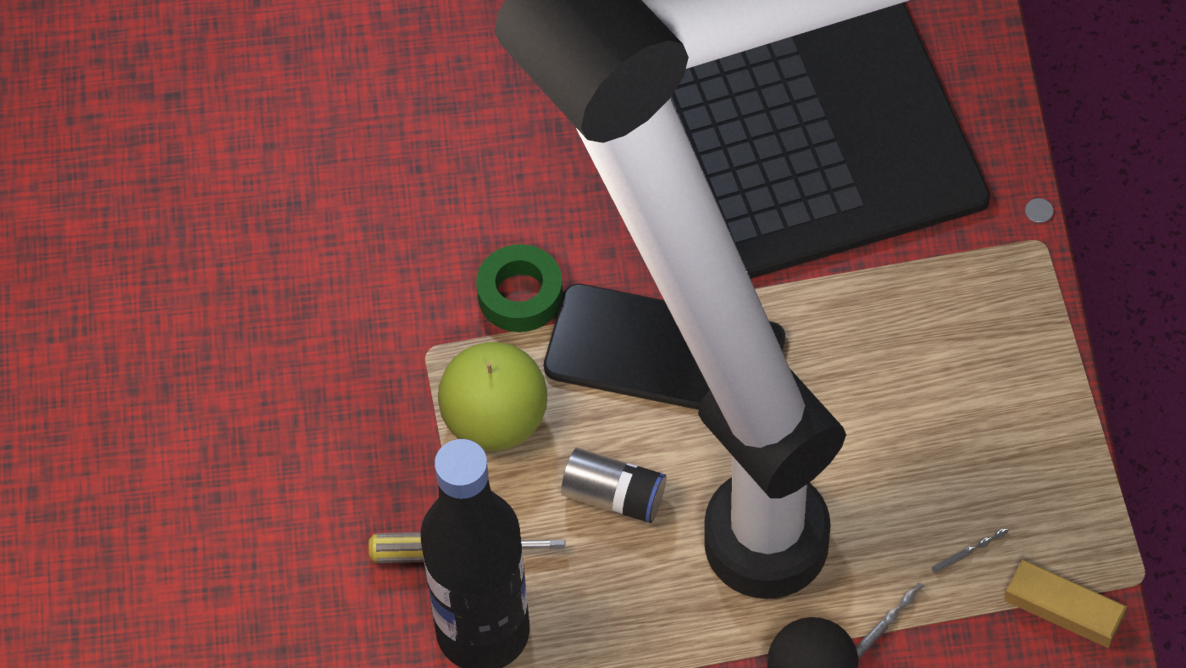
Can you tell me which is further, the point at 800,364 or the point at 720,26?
the point at 800,364

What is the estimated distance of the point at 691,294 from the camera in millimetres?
1719

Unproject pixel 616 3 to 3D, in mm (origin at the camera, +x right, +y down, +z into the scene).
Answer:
(10, -148, 1476)

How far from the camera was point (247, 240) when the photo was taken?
2.24m

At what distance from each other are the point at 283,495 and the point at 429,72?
0.34 meters

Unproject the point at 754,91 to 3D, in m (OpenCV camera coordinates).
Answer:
(0.112, -0.168, 2.276)

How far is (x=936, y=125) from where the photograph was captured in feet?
7.41

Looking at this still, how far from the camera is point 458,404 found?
2110 mm

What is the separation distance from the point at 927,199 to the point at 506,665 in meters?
0.44

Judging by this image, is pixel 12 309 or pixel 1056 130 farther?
pixel 1056 130

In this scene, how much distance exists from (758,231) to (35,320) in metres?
0.49

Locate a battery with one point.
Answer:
[613, 485]

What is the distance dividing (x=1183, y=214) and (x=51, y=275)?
1372 mm

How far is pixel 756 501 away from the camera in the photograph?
79.31 inches

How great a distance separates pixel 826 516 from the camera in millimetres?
2088

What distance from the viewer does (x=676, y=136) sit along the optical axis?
157.6 cm

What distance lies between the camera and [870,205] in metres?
2.23

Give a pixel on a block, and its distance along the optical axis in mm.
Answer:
[1065,603], 2072 mm
